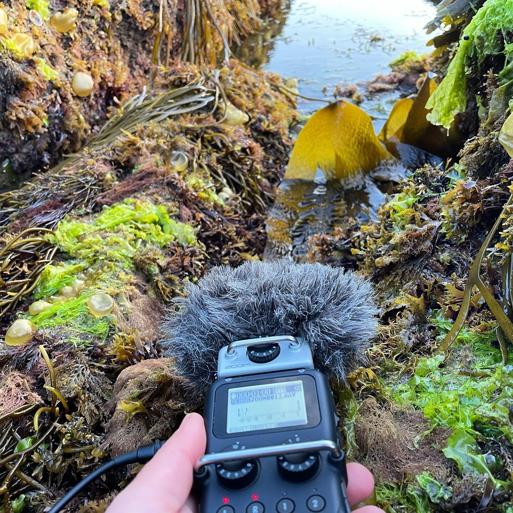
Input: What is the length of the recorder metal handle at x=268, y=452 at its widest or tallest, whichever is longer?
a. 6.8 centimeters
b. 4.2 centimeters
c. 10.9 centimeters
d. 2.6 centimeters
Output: a
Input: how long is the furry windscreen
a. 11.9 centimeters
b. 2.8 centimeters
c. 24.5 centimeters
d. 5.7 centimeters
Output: a
